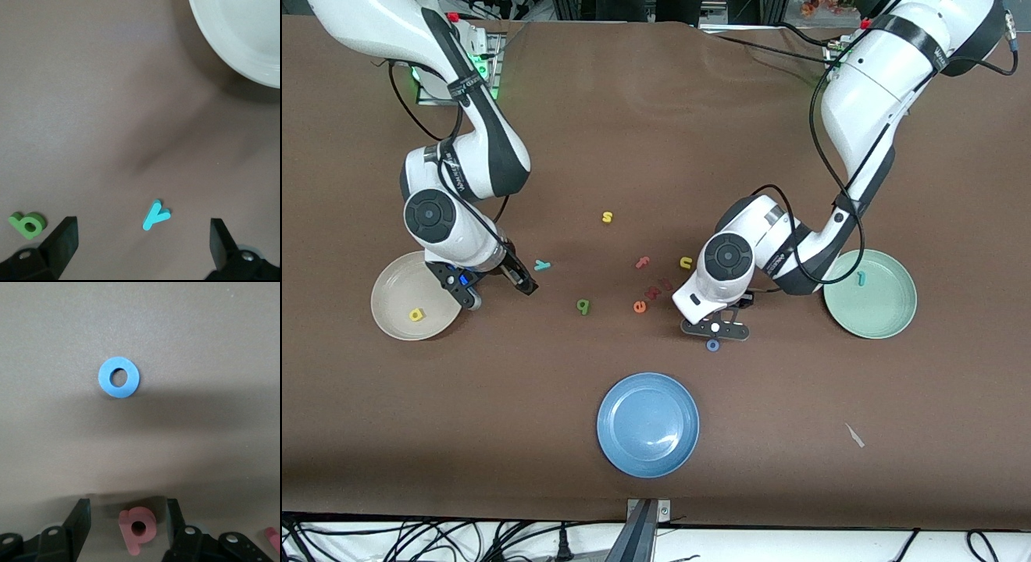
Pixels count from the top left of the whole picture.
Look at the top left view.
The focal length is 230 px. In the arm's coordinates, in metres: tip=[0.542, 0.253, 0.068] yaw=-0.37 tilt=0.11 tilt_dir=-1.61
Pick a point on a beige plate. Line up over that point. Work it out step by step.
Beige plate: pixel (275, 52)
Spot straight below the gripper: (147, 182)
Error right in the image: about 0.120 m
Error up in the image: about 0.127 m
Image right, in the arm's axes = (cos(yaw), sin(yaw)) = (cos(-0.37), sin(-0.37)) = (0.932, -0.362)
Image up, in the arm's axes = (-sin(yaw), cos(yaw)) = (0.362, 0.932)
Move = error right * image right + error up * image up = 0.120 * (0.932, -0.362) + 0.127 * (0.362, 0.932) = (0.158, 0.075) m
New position = tip + move = (0.542, 0.253) + (0.158, 0.075) = (0.700, 0.328) m
Distance to move = sqrt(0.158^2 + 0.075^2) = 0.175 m
Lined up already (within 0.02 m)? 0.175 >= 0.02, so no
